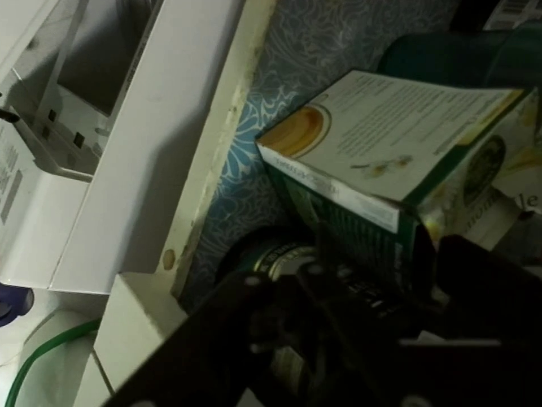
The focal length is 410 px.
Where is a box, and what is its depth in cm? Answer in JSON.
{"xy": [384, 157], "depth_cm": 17.1}
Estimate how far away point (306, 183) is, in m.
0.194
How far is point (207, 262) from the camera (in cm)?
22.8
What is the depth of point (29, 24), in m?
0.224
